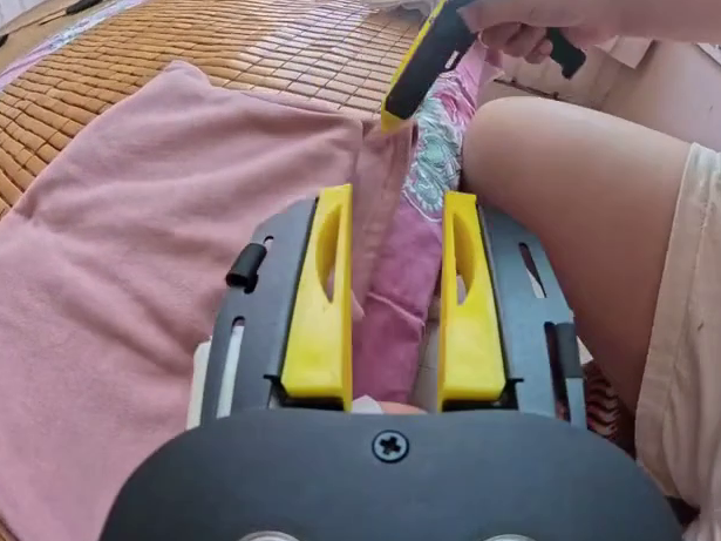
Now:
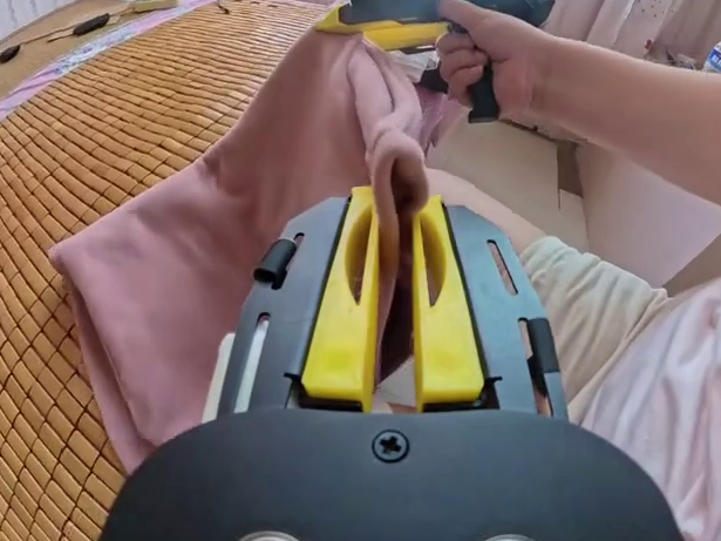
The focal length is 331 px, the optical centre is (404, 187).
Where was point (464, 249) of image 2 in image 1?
moved
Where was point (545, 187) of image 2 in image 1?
hidden
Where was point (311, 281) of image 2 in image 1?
moved
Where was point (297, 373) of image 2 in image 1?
on the gripper
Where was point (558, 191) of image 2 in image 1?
hidden
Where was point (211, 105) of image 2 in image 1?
[245, 50]
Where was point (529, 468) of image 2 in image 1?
on the gripper
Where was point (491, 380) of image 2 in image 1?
on the gripper
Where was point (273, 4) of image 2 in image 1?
out of view
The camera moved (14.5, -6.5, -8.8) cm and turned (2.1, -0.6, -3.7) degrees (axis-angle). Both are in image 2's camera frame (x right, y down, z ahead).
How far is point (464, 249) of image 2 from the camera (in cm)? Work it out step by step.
Match in image 1: it moved, so can't triangulate
Depth ≈ 9.3 cm
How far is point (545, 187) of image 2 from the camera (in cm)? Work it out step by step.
Match in image 1: hidden, so can't triangulate
Depth ≈ 156.4 cm
